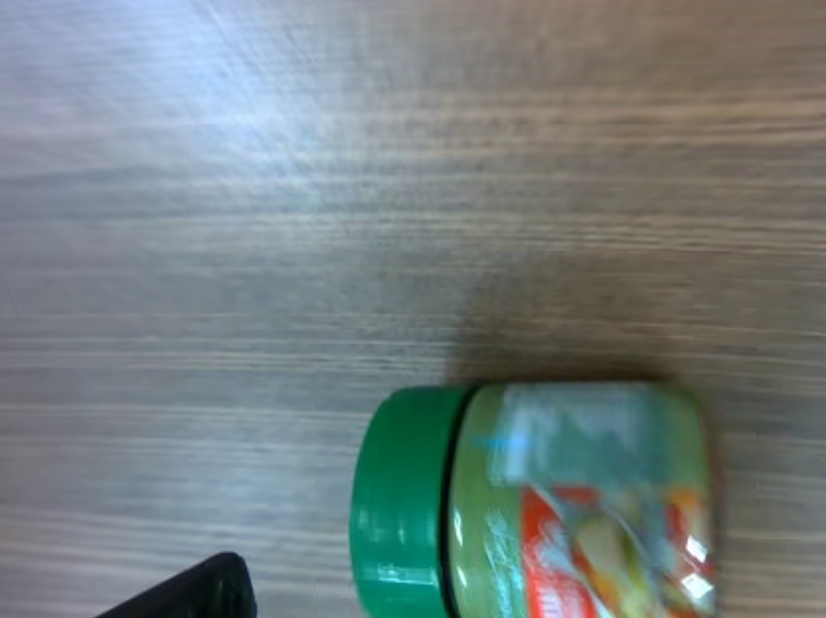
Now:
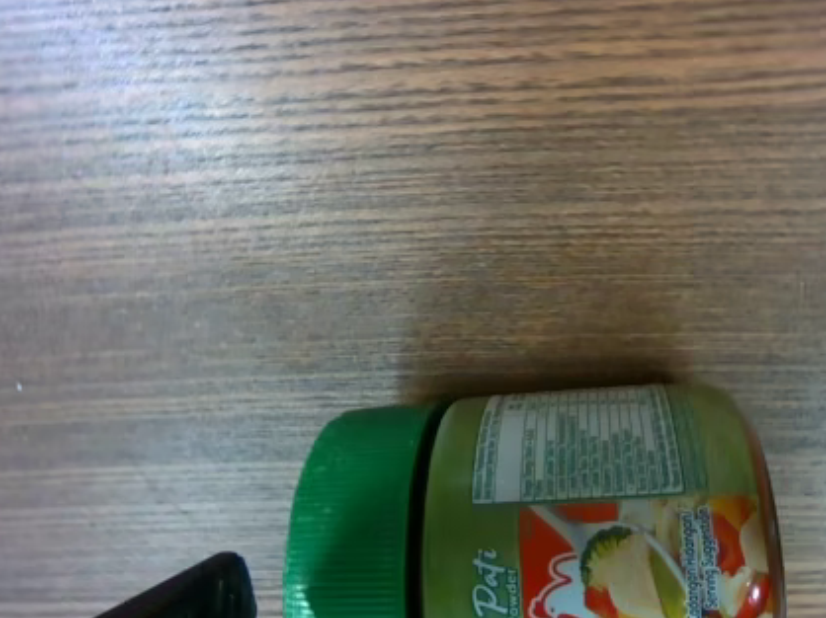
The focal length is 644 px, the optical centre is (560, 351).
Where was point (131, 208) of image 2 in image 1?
[251, 202]
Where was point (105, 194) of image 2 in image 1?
[232, 190]
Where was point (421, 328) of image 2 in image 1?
[465, 308]
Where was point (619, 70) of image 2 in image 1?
[630, 112]
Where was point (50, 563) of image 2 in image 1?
[155, 486]
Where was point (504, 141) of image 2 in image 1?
[539, 163]
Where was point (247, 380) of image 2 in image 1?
[325, 343]
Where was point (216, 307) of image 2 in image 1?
[306, 282]
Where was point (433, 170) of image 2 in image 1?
[482, 183]
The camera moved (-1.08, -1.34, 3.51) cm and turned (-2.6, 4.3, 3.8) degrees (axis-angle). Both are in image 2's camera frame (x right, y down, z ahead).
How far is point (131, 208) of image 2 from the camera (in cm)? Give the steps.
Match in image 1: (251, 202)
Lens distortion: small
With the camera's turn undone = (251, 202) rotated by (2.6, -4.3, -3.8) degrees = (174, 188)
Shift in x = 174 − 131 = 43 px
Pixels from centre = 174 − 560 = -386 px
Depth = (focal length × move right − pixels from centre × move ahead) ÷ shift = (644 × (-1.08) − (-386) × 3.51) ÷ 43 = (-695.52 − (-1354.86)) ÷ 43 = 659.34 ÷ 43 = 15.3 cm
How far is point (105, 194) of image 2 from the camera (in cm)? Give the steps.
Match in image 1: (232, 190)
Lens distortion: small
With the camera's turn undone = (232, 190) rotated by (2.6, -4.3, -3.8) degrees = (152, 176)
Shift in x = 152 − 105 = 47 px
Pixels from centre = 152 − 560 = -408 px
Depth = (focal length × move right − pixels from centre × move ahead) ÷ shift = (644 × (-1.08) − (-408) × 3.51) ÷ 47 = (-695.52 − (-1432.08)) ÷ 47 = 736.56 ÷ 47 = 15.7 cm
